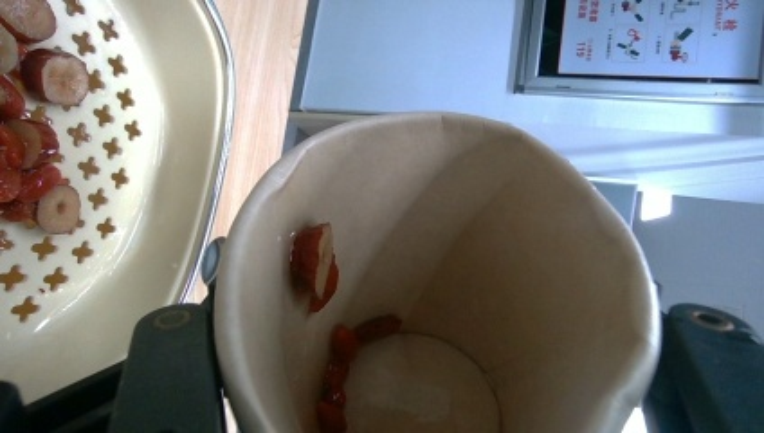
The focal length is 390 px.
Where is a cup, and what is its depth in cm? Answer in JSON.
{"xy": [505, 235], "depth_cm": 10.4}
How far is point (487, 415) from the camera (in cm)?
11.6
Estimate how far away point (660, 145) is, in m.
1.390
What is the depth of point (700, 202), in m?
1.844
